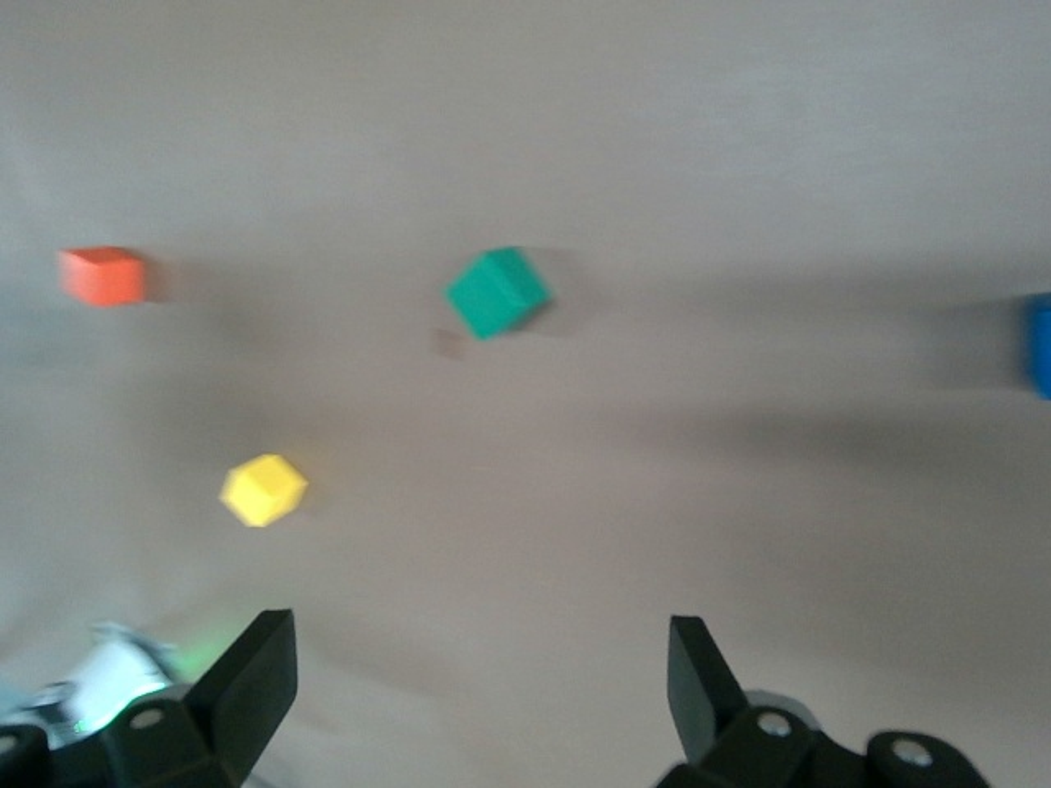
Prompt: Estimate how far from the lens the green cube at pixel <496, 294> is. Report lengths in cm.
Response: 45.7 cm

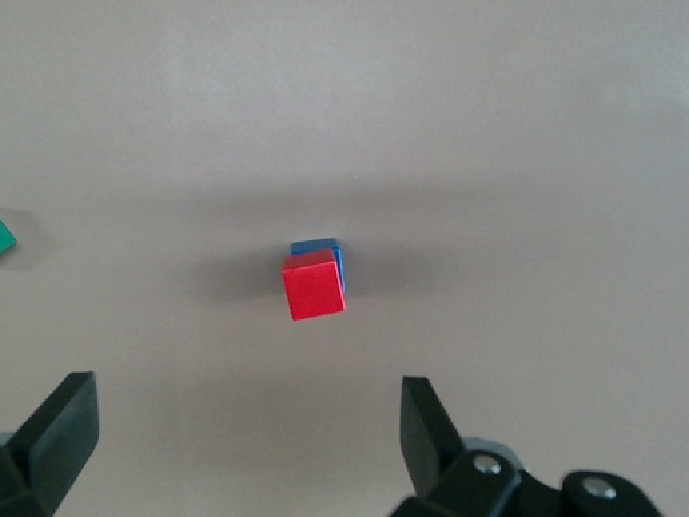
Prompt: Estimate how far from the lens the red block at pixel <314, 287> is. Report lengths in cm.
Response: 46.1 cm

